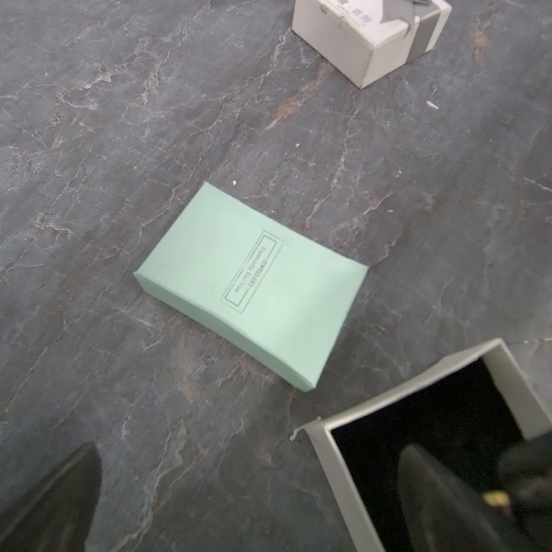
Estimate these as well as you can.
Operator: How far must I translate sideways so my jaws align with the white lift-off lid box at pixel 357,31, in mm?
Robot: right 66 mm
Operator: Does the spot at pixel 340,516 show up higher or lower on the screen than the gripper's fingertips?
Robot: lower
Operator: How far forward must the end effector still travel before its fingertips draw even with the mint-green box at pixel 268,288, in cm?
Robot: 4.4 cm
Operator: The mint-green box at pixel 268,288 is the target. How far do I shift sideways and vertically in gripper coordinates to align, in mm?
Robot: right 6 mm, then up 30 mm
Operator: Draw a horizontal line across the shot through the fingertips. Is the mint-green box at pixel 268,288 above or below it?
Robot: above
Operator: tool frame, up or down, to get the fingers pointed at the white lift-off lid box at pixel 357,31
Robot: up
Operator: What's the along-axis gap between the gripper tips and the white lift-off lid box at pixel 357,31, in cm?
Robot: 17.5 cm
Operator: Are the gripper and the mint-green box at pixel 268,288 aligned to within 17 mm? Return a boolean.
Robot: false
